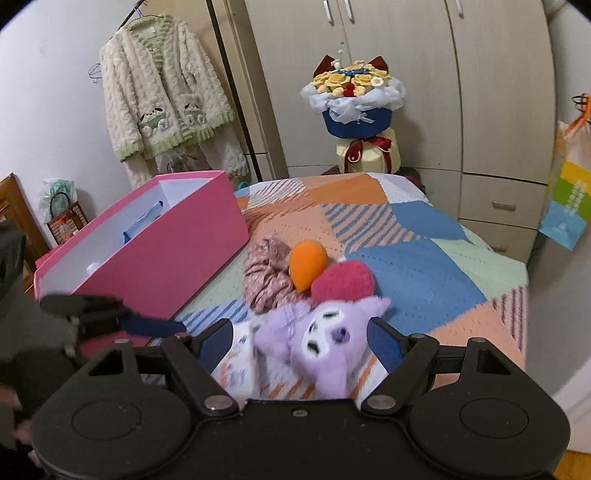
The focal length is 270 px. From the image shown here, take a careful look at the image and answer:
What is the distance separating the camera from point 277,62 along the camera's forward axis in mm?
823

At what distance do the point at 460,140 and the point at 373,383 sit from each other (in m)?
0.864

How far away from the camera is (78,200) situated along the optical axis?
46.28 inches

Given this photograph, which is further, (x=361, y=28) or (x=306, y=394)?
(x=361, y=28)

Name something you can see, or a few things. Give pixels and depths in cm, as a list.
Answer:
- pink box [155, 255]: 27.1 cm
- wardrobe [406, 55]: 63.1 cm
- fleece jacket [163, 89]: 86.9 cm
- flower bouquet [355, 111]: 59.8 cm
- patchwork bedspread [425, 266]: 28.2 cm

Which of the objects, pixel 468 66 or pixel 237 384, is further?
pixel 468 66

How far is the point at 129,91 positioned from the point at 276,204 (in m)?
0.882

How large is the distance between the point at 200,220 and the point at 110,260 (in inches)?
4.80

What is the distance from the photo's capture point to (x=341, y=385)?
17.9cm

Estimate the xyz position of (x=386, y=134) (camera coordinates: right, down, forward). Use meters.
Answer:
(0.250, -0.360, 0.695)

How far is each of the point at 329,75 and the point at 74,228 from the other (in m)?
1.276

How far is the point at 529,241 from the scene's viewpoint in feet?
2.592

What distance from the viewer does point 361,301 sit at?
0.756 ft

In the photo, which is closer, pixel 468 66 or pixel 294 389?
pixel 294 389

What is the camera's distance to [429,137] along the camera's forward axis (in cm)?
78.0

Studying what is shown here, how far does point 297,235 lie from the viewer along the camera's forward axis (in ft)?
1.156

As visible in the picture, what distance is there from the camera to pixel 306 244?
0.277 meters

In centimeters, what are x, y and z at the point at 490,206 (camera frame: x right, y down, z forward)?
(69.5, -19.9, 80.7)
